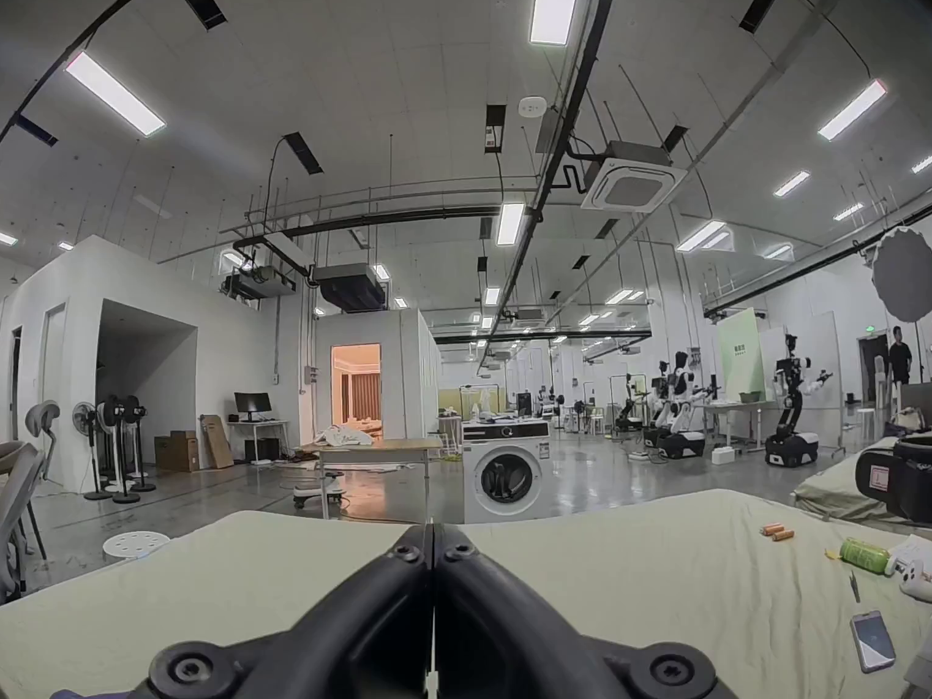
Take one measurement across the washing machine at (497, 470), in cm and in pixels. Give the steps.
True size ≈ 60.3 cm
Edge pixels: (463, 473), (551, 467)
Size in the image = √((551 - 463)² + (473 - 467)²) = 88 px
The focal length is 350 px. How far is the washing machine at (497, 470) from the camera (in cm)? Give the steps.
Distance = focal length × true size / size in the image = 350 × 60.3 / 88 = 239.8 cm
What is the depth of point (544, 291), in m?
9.666
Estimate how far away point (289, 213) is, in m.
6.664
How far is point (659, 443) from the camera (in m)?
4.375
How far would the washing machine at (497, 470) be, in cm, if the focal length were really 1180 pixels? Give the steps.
Distance = focal length × true size / size in the image = 1180 × 60.3 / 88 = 808.6 cm
